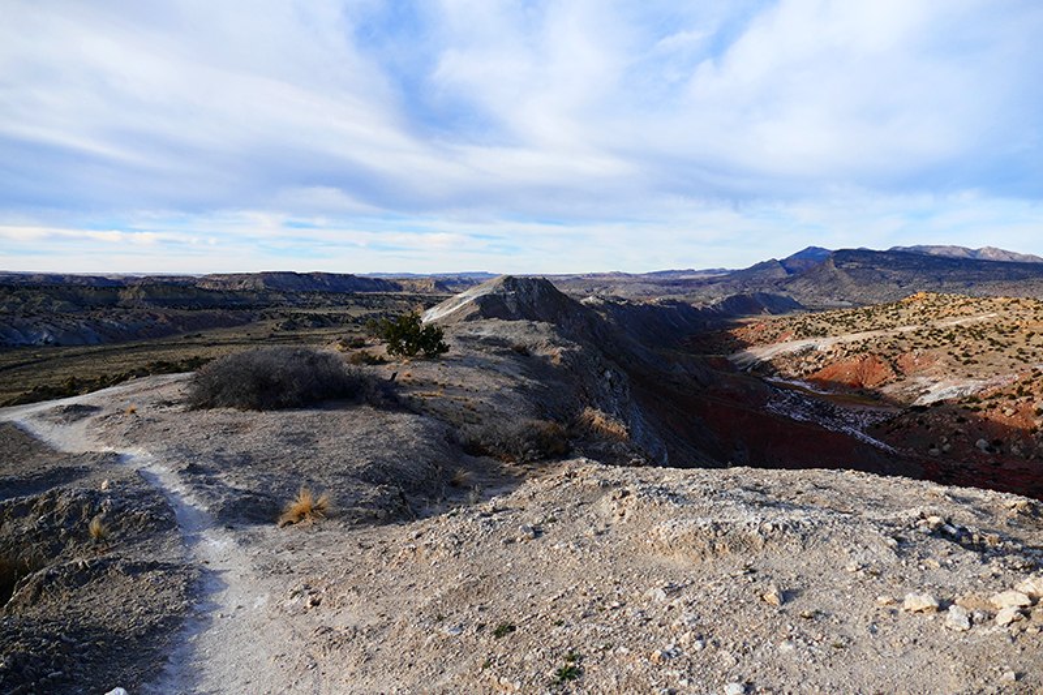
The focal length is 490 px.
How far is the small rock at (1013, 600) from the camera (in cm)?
412.9
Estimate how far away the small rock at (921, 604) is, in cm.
432.0
